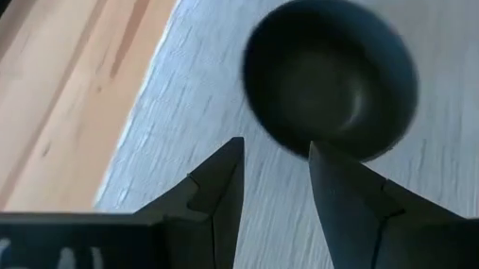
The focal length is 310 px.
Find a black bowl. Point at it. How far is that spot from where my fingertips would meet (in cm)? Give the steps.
Where the fingertips would meet: pixel (284, 155), depth: about 11.0 cm
Black bowl: pixel (330, 75), depth: about 32.1 cm
Ahead = object depth - fingertip depth = 32.1 - 11.0 = 21.1 cm
Right of the fingertips: about 6.8 cm
Down from the fingertips: about -4.7 cm
Straight-line distance = sqrt(ahead^2 + right^2 + down^2) = sqrt(21.1^2 + 6.8^2 + (-4.7)^2) = 22.7 cm
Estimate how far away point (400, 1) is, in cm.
37.8
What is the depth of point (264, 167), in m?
0.305
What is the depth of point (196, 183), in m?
0.070
